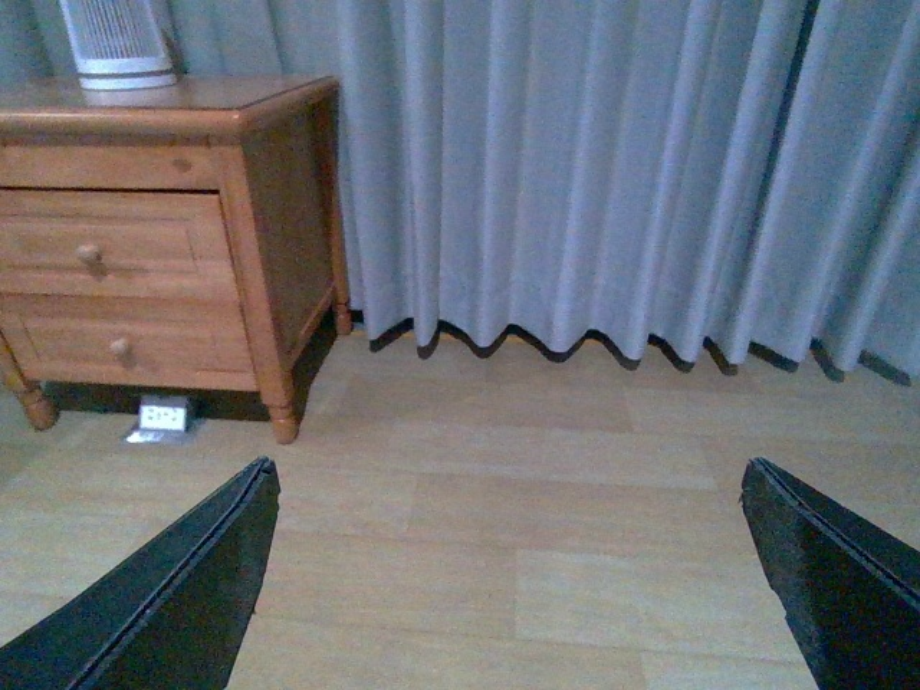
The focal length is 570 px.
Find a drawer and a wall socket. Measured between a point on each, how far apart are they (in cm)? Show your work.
Drawer: pixel (68, 243), depth ≈ 73.9 cm
Wall socket: pixel (164, 413), depth ≈ 96.0 cm
Offset in the image plane ≈ 24.5 cm
Depth offset = 96.0 - 73.9 = 22.1 cm
Distance = √(offset in the image plane² + depth offset²) = √(24.5² + 22.1²) = 33.0 cm
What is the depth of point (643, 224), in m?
1.011
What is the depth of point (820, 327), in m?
1.102
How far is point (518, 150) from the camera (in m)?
0.973
